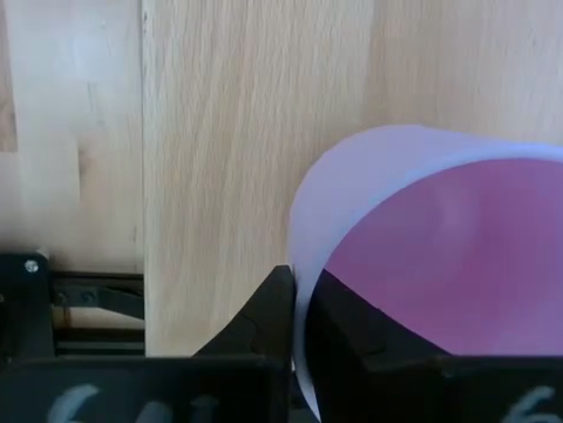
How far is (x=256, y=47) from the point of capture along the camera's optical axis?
0.149 metres

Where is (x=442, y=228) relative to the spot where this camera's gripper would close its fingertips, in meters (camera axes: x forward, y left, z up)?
(0.048, -0.061, 0.013)

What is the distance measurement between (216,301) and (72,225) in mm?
188

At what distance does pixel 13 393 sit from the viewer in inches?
1.36

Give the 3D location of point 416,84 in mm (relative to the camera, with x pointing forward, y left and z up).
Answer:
(165, -57, 54)

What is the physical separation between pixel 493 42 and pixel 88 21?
0.253m

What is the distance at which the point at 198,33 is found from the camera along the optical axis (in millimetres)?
143

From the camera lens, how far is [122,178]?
29.5 cm

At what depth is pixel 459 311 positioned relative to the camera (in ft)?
0.485

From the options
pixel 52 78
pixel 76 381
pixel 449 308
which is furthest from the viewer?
pixel 52 78

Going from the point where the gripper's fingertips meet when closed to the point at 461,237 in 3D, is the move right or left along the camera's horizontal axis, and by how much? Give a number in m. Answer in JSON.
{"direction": "right", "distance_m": 0.068}

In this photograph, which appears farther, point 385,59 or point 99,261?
point 99,261

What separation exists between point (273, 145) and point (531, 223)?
9.8 cm

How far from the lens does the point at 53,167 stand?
0.930 feet

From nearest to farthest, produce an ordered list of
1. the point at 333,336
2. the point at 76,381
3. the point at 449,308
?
the point at 76,381
the point at 333,336
the point at 449,308

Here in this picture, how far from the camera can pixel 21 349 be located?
0.972ft

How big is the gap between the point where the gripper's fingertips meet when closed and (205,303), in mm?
81

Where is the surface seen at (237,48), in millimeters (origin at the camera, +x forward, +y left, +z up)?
(148, 17, 63)

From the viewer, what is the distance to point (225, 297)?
17.7cm

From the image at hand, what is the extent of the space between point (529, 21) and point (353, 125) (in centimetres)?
8.6

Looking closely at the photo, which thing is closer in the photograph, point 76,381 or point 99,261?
point 76,381

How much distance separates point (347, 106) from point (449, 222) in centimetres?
6.3

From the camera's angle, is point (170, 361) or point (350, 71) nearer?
point (170, 361)

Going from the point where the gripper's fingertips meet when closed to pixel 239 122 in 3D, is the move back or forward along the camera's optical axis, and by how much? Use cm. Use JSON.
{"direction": "forward", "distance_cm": 4.6}

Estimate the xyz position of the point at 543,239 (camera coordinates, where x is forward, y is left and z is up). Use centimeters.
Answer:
(13.0, -8.6, -0.9)

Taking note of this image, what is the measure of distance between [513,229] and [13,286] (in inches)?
12.92

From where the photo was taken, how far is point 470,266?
153 millimetres
